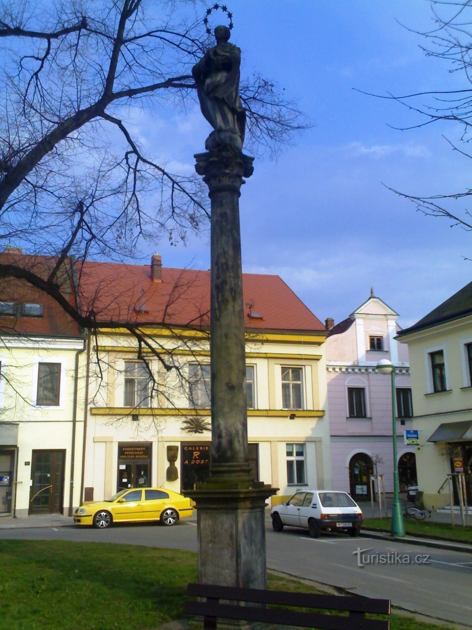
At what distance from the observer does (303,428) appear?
32.5m

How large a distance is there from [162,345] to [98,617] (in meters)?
8.20

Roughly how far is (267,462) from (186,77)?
21496 mm

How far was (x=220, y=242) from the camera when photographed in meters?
8.41

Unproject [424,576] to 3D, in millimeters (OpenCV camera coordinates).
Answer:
(3552, 4912, 12156)

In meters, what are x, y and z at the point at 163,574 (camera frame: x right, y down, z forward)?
(-1.14, 4.07, 10.16)

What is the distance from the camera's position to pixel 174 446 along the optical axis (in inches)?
1174

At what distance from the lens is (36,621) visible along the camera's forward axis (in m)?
6.97

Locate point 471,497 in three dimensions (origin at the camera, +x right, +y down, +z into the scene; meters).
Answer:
(8.94, 6.92, 24.61)

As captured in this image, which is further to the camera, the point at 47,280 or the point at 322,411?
the point at 322,411

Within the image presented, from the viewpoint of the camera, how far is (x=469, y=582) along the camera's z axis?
451 inches

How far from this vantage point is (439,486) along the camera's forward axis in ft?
86.5

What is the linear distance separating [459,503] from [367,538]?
25.1 ft

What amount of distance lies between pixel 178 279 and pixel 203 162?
230 inches

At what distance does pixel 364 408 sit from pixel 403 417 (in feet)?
7.71

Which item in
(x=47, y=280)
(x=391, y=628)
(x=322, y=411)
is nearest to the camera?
(x=391, y=628)

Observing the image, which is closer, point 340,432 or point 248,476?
point 248,476

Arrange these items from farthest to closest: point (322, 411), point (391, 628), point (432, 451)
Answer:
point (322, 411) → point (432, 451) → point (391, 628)

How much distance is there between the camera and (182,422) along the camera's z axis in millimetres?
30062

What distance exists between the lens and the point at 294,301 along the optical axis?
3675 cm

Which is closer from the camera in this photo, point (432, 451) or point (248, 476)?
point (248, 476)

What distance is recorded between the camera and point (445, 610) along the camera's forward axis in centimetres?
914

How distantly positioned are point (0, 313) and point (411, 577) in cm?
1006
